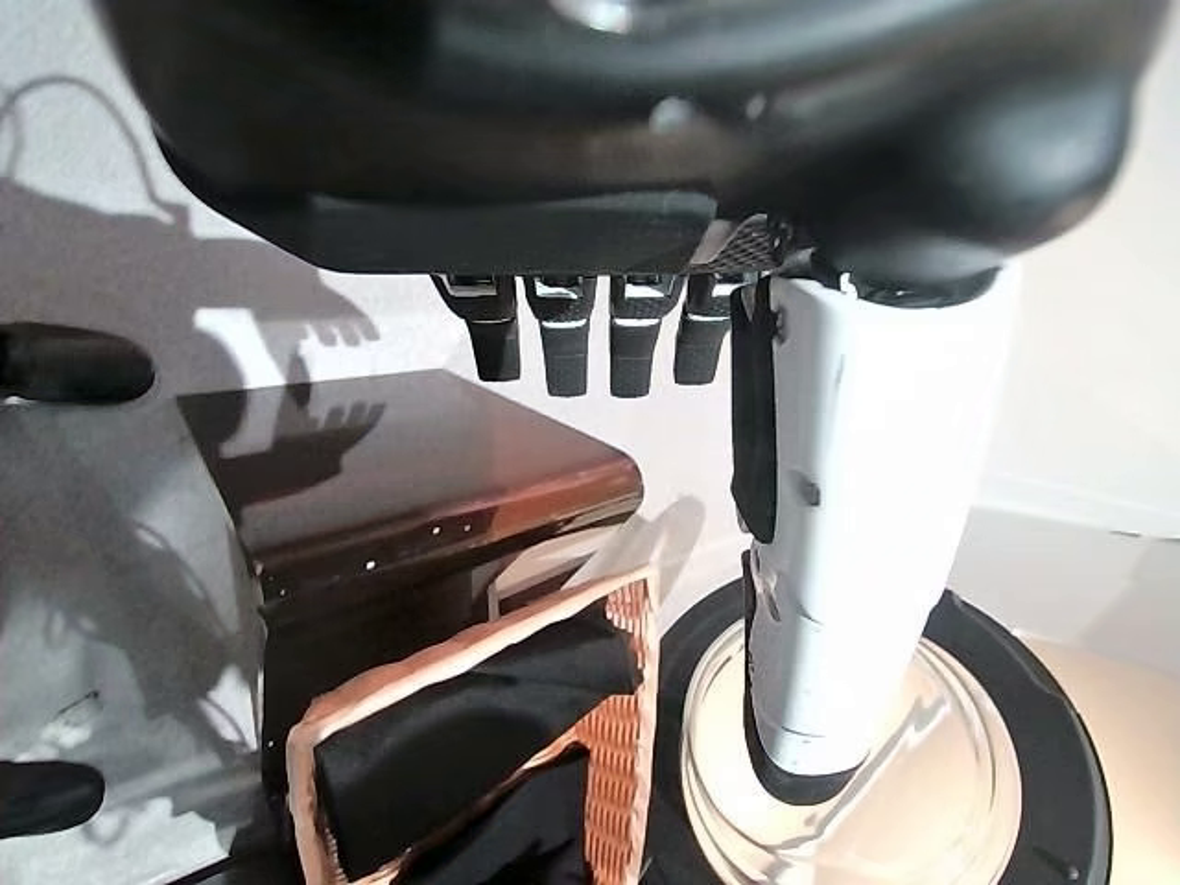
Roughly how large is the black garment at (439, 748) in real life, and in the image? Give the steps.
Real size ≈ 19.9 cm
Opposite edges: (328, 818), (622, 634)
Size in the image = √((622 - 328)² + (818 - 634)²) = 347 px
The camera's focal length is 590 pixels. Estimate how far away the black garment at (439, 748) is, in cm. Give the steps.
Depth = focal length · real size / size in the image = 590 · 19.9 / 347 = 33.8 cm
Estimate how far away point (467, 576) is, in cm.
38.4
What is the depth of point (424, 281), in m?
0.69
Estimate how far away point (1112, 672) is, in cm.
79.8
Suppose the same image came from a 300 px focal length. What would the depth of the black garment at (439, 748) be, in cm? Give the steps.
Depth = focal length · real size / size in the image = 300 · 19.9 / 347 = 17.2 cm
